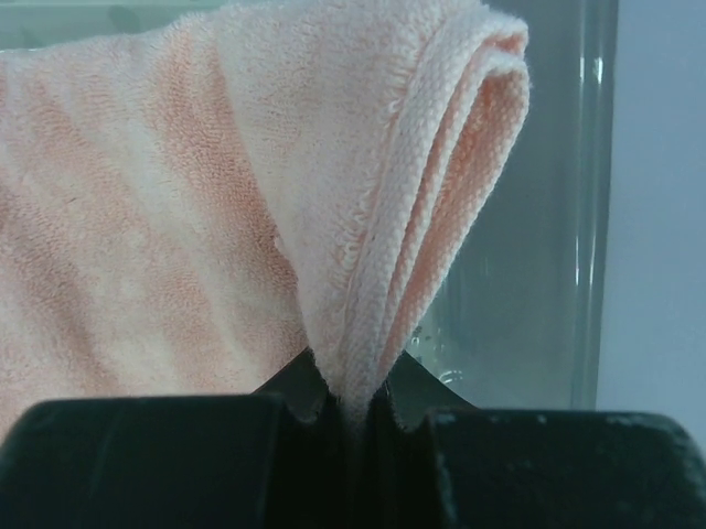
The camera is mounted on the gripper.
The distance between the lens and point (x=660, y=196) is 20 cm.
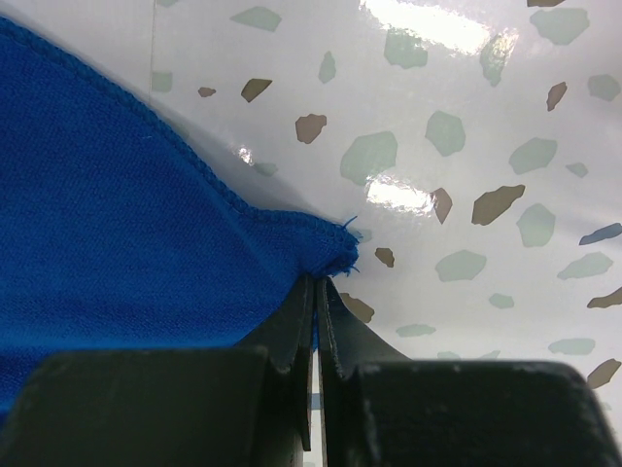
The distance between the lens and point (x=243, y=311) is 15 cm.
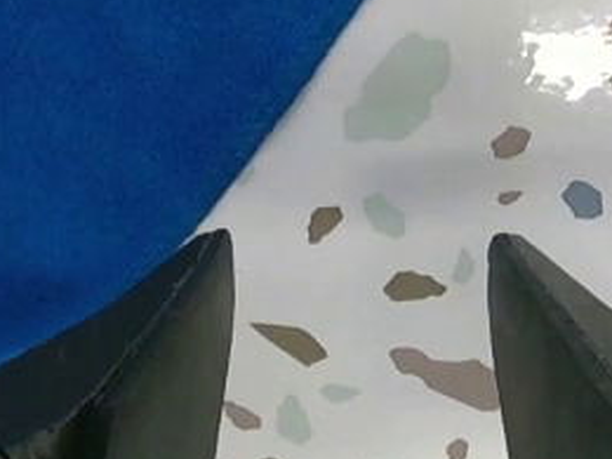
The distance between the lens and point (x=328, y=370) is 22 cm.
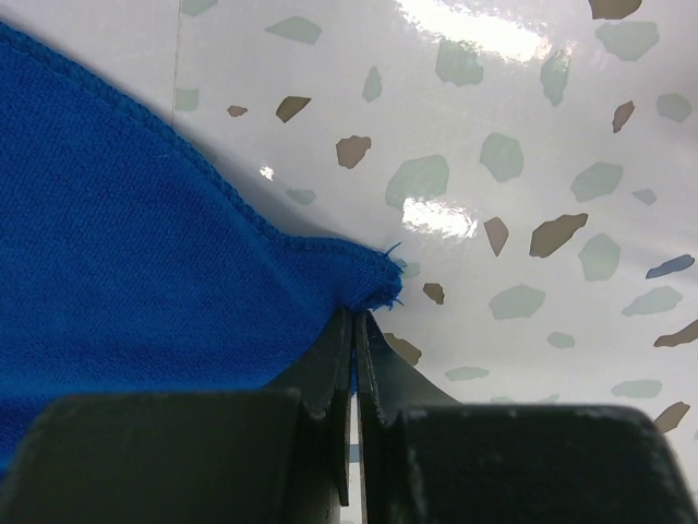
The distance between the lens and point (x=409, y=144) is 12 cm.
